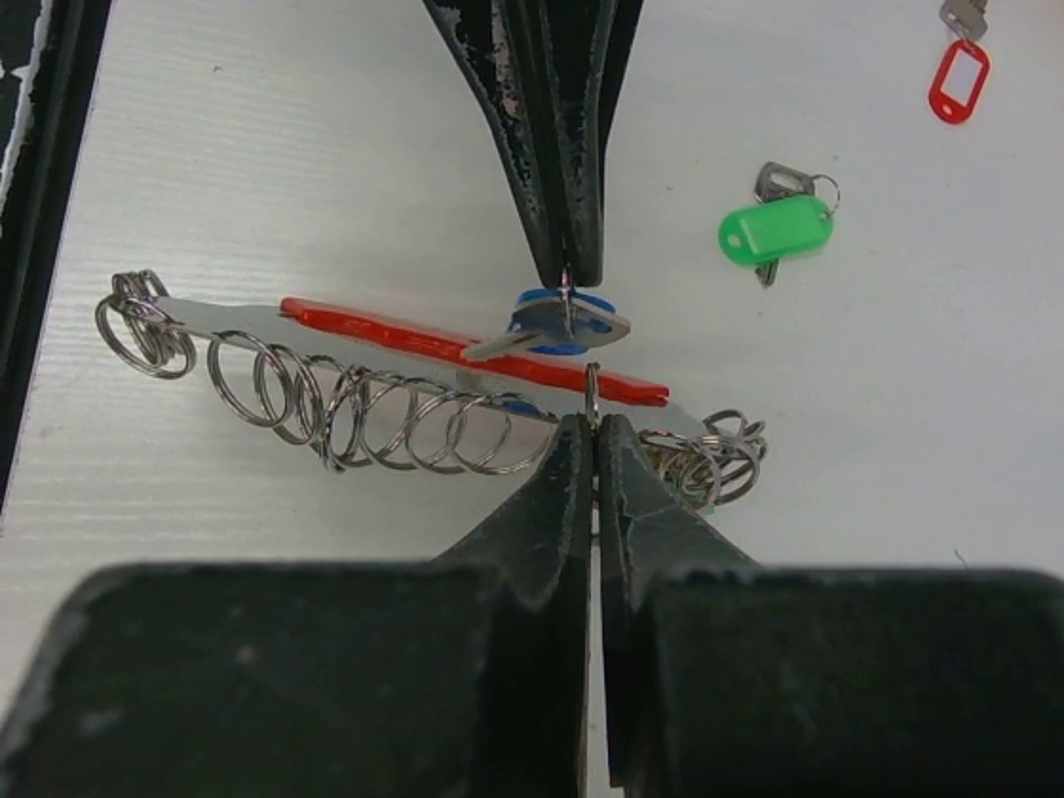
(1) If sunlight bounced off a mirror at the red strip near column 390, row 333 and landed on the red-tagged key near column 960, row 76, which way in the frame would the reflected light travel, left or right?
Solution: right
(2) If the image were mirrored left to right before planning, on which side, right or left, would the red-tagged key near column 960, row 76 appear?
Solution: left
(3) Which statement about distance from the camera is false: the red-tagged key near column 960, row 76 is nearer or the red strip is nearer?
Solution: the red-tagged key is nearer
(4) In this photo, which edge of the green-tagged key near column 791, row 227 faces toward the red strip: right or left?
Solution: left
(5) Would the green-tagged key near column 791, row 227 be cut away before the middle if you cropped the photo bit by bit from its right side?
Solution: yes
